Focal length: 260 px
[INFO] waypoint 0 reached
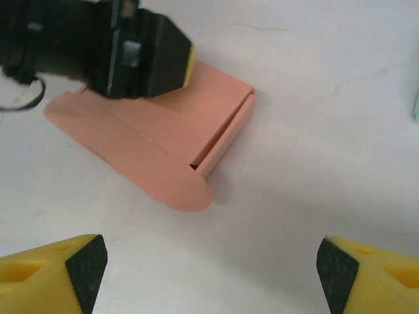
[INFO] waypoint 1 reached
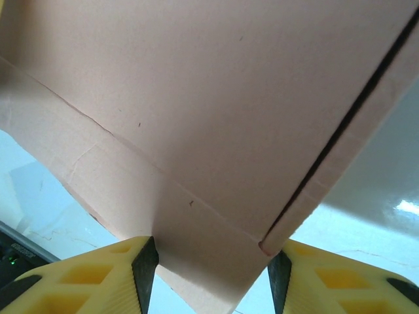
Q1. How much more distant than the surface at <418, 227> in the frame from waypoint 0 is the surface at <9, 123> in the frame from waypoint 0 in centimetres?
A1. Around 8.4 cm.

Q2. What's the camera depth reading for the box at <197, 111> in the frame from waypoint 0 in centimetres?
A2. Around 23.8 cm.

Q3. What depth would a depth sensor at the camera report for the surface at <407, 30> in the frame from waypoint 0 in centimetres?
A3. Around 31.0 cm.

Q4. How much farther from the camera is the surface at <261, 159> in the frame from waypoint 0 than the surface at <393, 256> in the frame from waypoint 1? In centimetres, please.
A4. 15.9 cm.

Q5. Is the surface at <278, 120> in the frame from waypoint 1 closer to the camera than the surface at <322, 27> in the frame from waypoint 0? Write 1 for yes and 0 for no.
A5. 1

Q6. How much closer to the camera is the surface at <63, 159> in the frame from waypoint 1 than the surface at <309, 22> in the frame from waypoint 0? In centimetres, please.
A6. 21.9 cm.

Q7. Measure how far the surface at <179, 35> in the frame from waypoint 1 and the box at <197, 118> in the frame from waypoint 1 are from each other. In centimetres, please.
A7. Around 2.2 cm.

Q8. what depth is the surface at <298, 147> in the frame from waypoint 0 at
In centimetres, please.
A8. Around 26.2 cm.

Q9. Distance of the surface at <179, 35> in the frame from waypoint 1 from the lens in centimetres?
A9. Around 6.8 cm.

